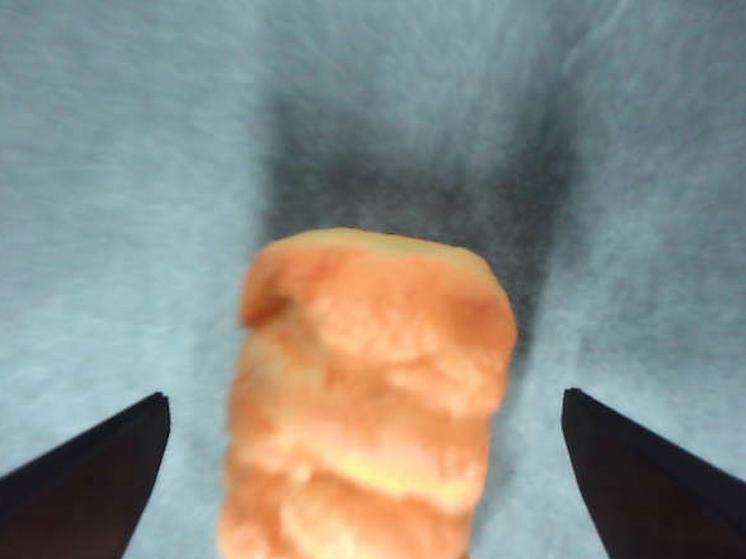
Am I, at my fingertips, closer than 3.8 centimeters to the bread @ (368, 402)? yes
